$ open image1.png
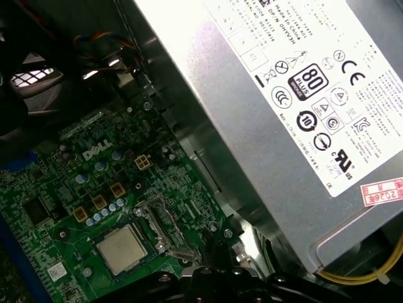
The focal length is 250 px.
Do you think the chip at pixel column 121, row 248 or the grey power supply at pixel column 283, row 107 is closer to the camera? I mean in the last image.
the grey power supply
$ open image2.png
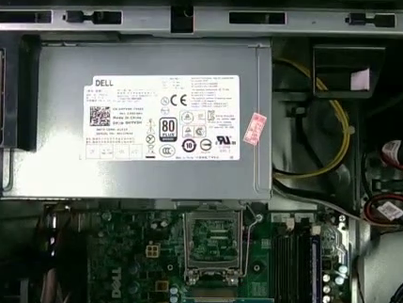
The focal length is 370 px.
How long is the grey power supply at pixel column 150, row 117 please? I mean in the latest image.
115 mm
